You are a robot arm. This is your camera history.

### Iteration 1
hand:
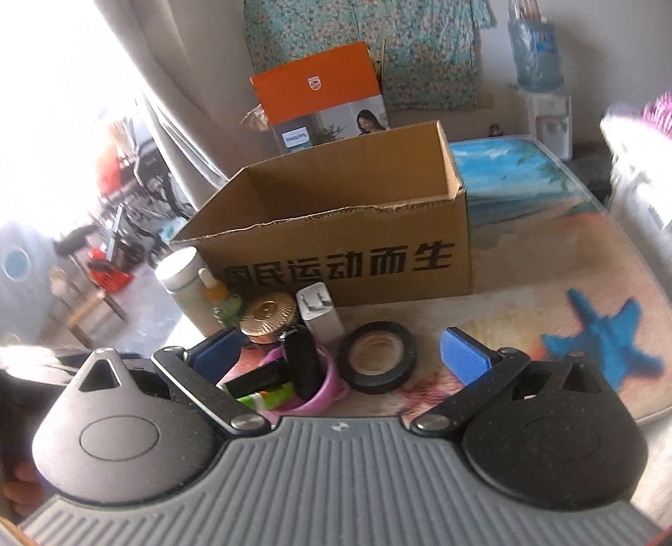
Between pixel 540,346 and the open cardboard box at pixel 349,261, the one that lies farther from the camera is the open cardboard box at pixel 349,261.

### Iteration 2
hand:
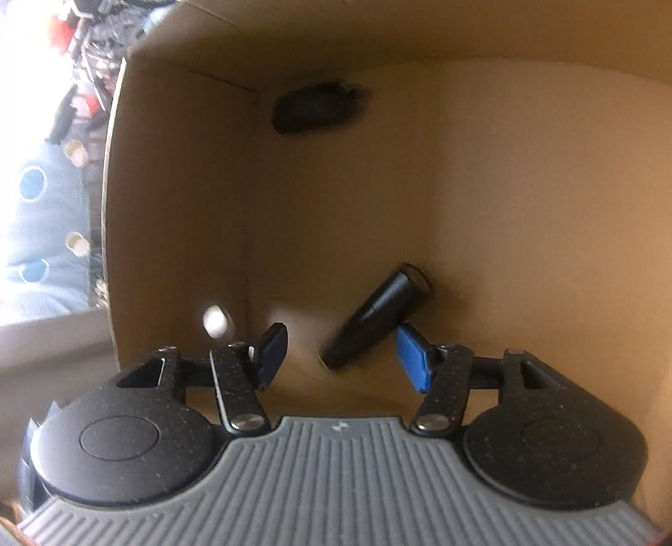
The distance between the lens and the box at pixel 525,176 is 13.5 centimetres.
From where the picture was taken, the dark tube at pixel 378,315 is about 14.4 centimetres away.

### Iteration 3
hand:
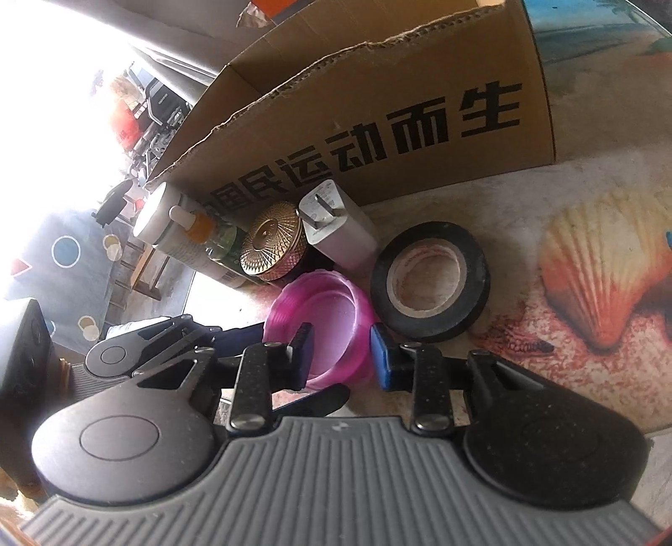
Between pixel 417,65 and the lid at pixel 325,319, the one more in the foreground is pixel 417,65.
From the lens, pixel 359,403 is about 15.4 centimetres away.
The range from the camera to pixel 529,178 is 16.1 centimetres.
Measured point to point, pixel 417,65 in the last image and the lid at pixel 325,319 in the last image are 13.9 centimetres apart.

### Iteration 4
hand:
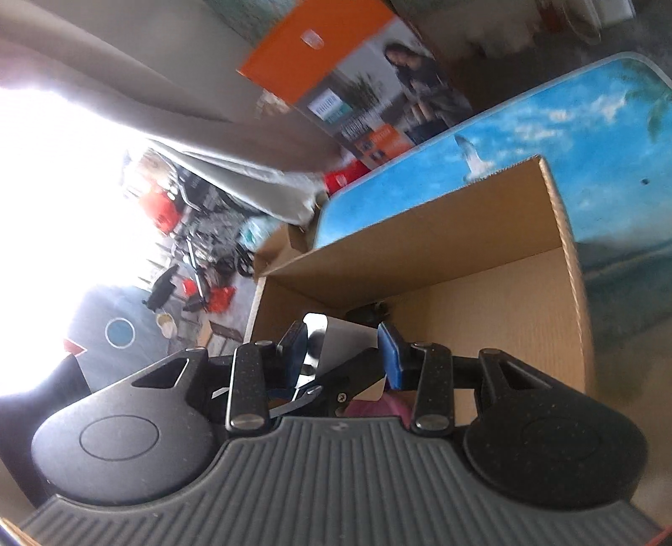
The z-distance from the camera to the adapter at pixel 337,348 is 13.0 centimetres.
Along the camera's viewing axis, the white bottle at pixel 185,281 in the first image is 27.8 centimetres out.
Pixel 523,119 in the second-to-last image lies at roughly 13.0 centimetres from the camera.
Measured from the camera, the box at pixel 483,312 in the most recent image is 26.3 centimetres away.
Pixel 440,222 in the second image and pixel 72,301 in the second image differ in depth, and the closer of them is pixel 440,222 in the second image.
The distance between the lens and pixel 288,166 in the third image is 19.7 centimetres.
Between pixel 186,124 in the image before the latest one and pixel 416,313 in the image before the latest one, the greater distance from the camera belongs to pixel 186,124 in the image before the latest one.
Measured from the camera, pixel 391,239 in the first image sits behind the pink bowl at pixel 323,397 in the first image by 3.5 centimetres.
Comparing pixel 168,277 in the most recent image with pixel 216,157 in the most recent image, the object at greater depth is pixel 168,277 in the most recent image.
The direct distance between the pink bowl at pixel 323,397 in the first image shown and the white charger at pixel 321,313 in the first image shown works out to 7.0 centimetres.
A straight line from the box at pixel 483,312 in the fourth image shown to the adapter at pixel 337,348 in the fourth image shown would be 18.8 centimetres long.
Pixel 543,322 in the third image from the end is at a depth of 13.8 centimetres.
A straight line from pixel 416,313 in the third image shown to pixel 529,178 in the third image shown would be 10.7 centimetres long.
